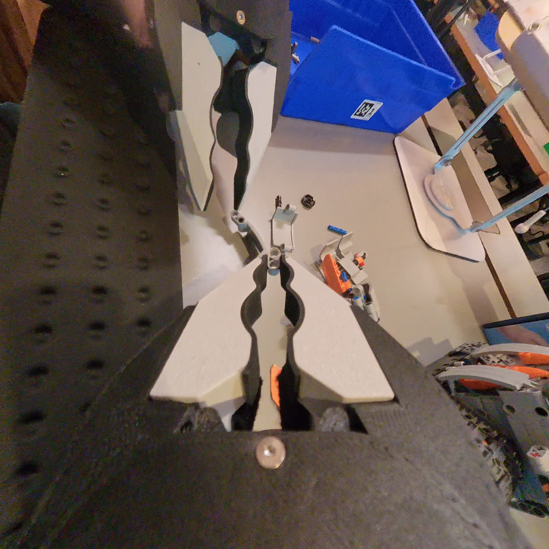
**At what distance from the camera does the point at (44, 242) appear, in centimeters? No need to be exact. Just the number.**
15

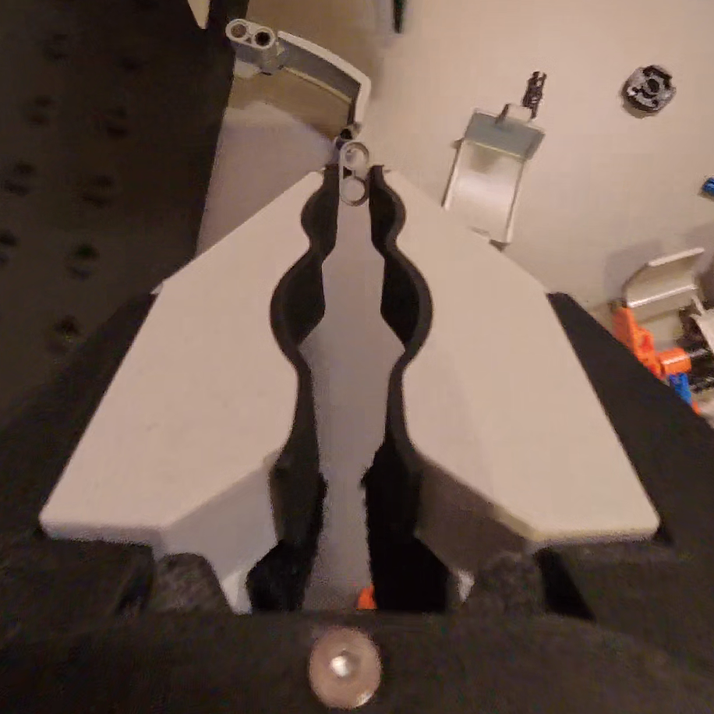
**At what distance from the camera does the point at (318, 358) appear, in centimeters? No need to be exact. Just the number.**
20

